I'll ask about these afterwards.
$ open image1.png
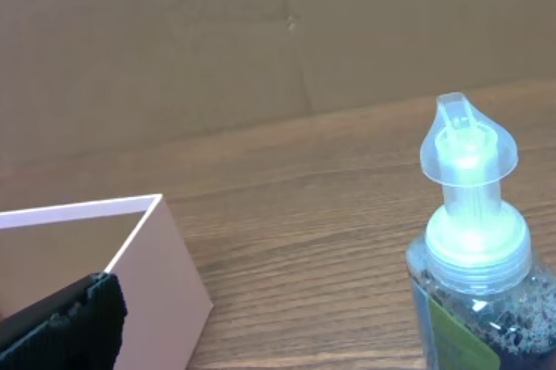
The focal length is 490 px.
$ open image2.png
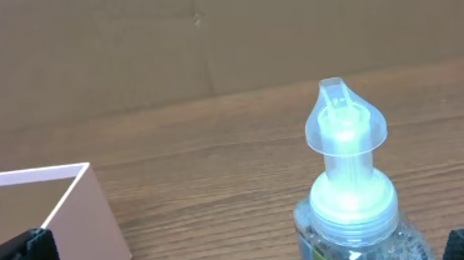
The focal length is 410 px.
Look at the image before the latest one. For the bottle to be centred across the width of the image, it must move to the left.
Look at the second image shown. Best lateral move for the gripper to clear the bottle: left.
